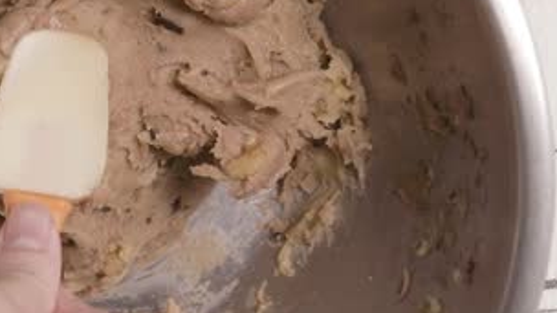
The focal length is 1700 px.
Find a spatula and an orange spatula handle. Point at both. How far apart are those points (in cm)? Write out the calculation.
Spatula: at (48, 123), depth ≈ 61.4 cm
Orange spatula handle: at (41, 200), depth ≈ 61.2 cm
Gap across the image ≈ 2.8 cm
Depth gap = 61.4 - 61.2 = 0.2 cm
Straight-line distance = sqrt(gap across the image^2 + depth gap^2) = sqrt(2.8^2 + 0.2^2) = 2.8 cm
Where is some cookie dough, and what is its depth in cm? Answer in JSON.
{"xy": [160, 39], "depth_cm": 64.7}
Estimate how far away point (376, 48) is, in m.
0.652
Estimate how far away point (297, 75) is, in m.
0.647
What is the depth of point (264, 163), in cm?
65.0
